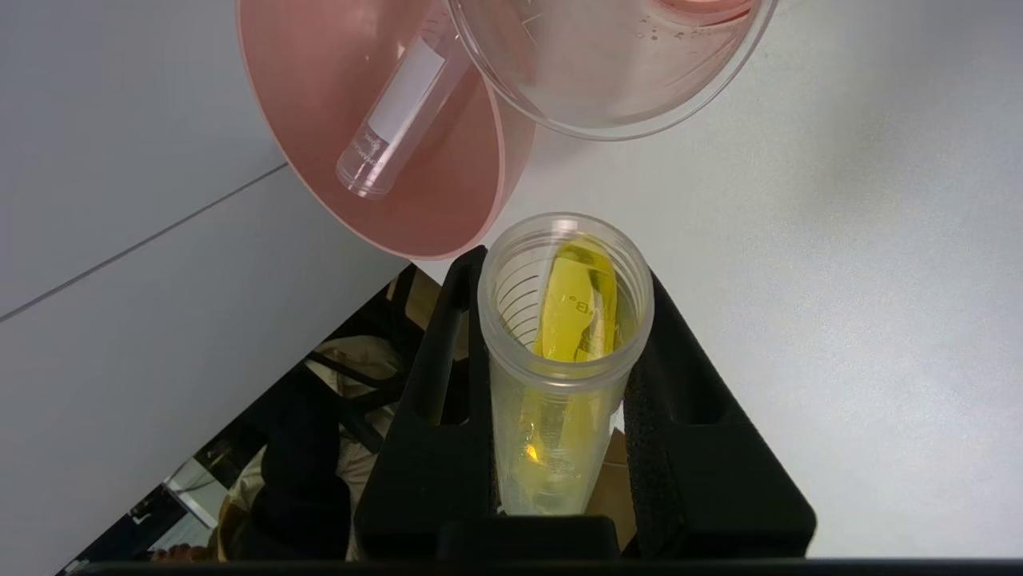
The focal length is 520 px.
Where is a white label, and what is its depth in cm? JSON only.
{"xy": [397, 112], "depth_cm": 24.1}
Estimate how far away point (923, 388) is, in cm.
23.8
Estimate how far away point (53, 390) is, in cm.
36.6
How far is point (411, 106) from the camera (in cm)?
23.9
